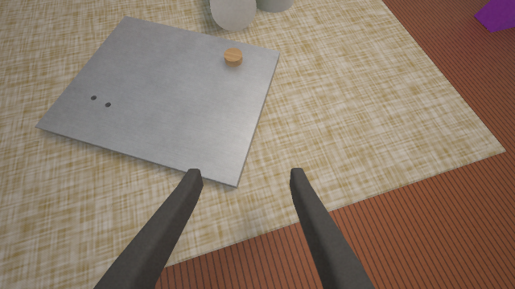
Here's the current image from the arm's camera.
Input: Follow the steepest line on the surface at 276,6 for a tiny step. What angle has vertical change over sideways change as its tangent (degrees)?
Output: 90
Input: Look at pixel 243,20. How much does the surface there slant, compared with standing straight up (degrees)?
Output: 0
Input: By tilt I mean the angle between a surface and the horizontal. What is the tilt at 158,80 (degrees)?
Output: 0
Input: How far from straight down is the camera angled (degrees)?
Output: 21
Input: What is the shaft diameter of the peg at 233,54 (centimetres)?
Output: 2
